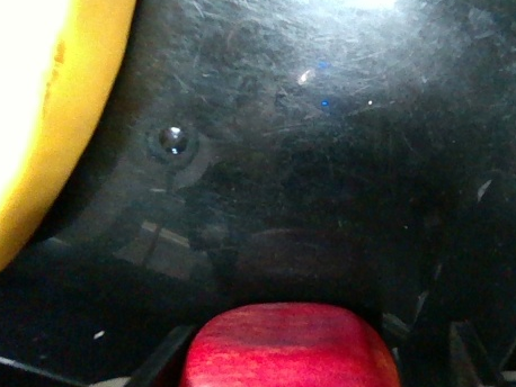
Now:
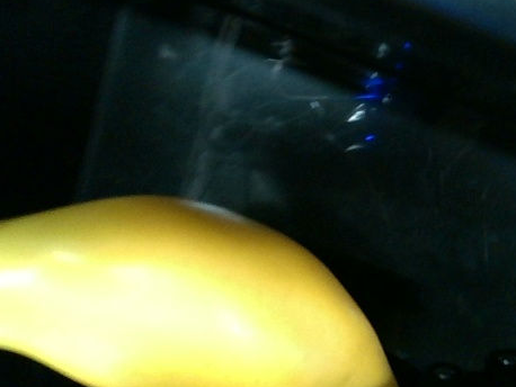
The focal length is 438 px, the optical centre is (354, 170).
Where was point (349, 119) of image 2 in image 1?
out of view
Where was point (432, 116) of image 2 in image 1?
out of view
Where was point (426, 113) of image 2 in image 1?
out of view
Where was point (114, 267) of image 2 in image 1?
out of view
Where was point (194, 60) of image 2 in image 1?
out of view
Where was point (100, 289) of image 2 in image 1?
out of view
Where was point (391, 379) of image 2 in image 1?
on the gripper
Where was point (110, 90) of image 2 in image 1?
out of view
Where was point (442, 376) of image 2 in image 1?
on the gripper
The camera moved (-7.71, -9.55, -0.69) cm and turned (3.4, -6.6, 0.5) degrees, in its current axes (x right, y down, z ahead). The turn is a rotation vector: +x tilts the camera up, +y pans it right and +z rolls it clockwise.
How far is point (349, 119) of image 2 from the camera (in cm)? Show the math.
Same point in image 1: out of view, so can't triangulate
Estimated depth ≈ 13.7 cm
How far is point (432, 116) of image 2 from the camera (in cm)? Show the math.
Same point in image 1: out of view, so can't triangulate
Estimated depth ≈ 13.5 cm
